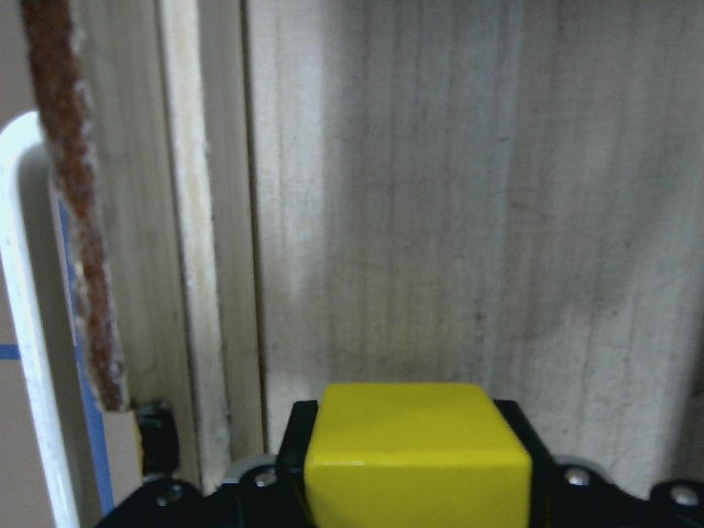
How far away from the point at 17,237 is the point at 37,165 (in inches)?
0.68

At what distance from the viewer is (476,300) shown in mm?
162

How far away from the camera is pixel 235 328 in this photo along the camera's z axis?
0.453 ft

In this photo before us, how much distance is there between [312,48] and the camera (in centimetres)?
14.4

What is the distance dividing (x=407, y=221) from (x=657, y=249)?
2.98 inches

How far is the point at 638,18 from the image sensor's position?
0.137 meters

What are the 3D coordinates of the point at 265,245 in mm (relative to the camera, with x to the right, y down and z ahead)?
(-30, -5, 159)

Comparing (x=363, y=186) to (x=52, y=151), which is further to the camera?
(x=363, y=186)

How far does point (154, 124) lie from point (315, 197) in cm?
6.1

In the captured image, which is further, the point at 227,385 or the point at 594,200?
the point at 594,200

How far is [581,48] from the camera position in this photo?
0.140m

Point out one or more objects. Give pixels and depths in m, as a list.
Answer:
- block (417, 452): 0.110 m

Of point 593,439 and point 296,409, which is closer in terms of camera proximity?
point 296,409

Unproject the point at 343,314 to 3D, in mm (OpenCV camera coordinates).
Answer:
(-6, 16, 166)

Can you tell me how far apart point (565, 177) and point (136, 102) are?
11.5 centimetres

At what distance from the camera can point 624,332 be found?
163 millimetres

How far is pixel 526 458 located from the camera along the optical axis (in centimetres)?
10.9

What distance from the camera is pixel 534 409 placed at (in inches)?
6.73
